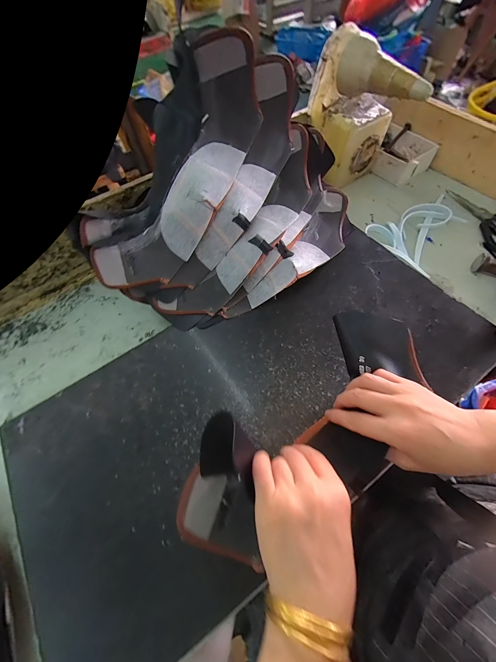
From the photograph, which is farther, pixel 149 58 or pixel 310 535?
pixel 149 58

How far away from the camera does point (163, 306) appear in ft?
1.198

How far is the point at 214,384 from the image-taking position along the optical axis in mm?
324

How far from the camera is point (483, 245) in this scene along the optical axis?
441mm

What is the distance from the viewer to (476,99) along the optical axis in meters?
1.651

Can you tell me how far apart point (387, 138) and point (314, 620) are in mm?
783

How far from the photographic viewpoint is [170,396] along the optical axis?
32.1cm

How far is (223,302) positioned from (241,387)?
12.5 cm

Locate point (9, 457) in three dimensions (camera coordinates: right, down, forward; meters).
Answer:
(-0.279, 0.148, 0.296)

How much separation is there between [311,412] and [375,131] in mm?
510

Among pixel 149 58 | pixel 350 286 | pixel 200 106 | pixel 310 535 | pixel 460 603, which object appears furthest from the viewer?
pixel 149 58

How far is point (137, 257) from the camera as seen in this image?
13.15 inches

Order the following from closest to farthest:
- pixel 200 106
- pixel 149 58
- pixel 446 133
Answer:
pixel 200 106 → pixel 446 133 → pixel 149 58

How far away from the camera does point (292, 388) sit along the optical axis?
1.038 feet

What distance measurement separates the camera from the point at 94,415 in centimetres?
31.5

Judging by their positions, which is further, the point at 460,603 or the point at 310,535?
the point at 460,603

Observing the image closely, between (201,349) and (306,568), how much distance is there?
245 millimetres

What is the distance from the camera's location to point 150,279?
1.144 ft

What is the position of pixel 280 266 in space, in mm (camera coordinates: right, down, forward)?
(46, -93, 365)

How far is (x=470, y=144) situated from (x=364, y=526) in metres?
0.678

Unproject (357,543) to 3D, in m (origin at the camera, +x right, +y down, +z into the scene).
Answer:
(0.137, 0.266, 0.316)

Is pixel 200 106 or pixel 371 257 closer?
pixel 200 106

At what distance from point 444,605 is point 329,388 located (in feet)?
0.661
